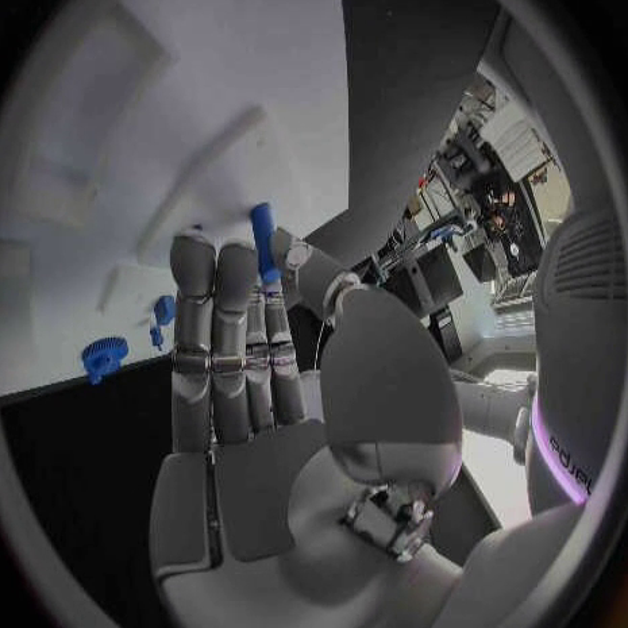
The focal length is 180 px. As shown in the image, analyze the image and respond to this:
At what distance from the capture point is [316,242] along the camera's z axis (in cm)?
26.8

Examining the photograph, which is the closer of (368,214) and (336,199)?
(336,199)

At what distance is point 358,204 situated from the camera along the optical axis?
0.746 ft

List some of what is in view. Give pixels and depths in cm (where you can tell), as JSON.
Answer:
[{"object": "raised white block", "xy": [89, 122]}, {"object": "gear", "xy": [104, 355]}, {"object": "small blue peg", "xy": [262, 238], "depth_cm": 11.6}]

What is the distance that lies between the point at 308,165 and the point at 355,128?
45 mm

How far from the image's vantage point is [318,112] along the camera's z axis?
8.1cm

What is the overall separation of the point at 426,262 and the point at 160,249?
4.118ft

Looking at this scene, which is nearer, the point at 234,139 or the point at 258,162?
the point at 234,139

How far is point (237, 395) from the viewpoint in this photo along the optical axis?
8.0cm

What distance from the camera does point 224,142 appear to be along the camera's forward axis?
0.07 metres

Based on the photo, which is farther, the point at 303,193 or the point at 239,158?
the point at 303,193

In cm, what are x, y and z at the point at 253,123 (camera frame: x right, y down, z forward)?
(-2.9, -7.6, 6.9)

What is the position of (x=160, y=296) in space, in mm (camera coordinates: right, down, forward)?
(-147, -14, 137)

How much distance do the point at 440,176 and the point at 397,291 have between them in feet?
2.16

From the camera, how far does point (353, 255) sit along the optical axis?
47.7 centimetres

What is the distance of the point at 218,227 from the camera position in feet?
0.39

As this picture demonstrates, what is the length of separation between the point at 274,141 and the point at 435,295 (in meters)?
1.22

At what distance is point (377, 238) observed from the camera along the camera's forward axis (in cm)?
44.1
